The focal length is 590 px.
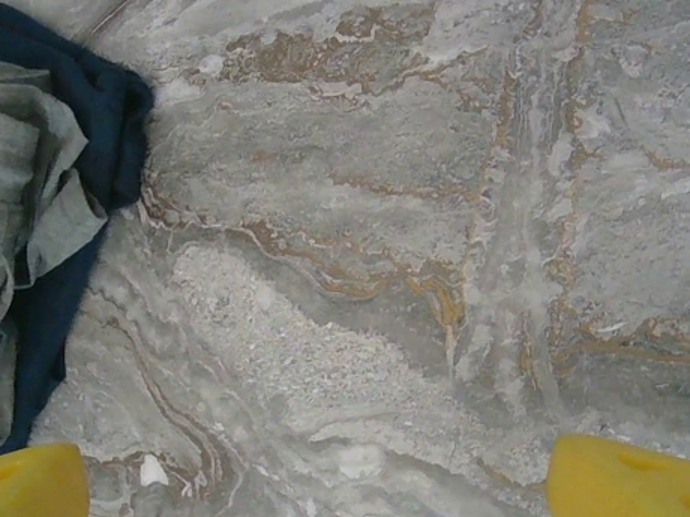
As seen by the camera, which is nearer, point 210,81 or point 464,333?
point 464,333

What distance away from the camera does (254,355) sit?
30.3cm

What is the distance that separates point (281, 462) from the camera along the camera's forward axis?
11.55 inches

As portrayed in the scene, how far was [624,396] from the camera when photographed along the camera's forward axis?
227 mm

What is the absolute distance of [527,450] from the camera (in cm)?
24.2

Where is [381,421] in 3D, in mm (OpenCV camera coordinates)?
(16, 75, 270)

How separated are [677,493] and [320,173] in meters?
0.233

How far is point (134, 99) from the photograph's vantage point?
33.4 centimetres

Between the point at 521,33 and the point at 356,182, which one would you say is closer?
the point at 521,33

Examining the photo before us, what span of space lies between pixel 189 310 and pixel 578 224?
20.4cm

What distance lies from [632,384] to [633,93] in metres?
0.111

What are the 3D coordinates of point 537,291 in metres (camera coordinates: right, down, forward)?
(0.078, 0.013, 0.243)

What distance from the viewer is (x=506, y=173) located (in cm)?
25.0

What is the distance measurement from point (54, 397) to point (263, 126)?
227mm

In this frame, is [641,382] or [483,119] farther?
[483,119]

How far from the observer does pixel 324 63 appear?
0.959 feet

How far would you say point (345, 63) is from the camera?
0.287m
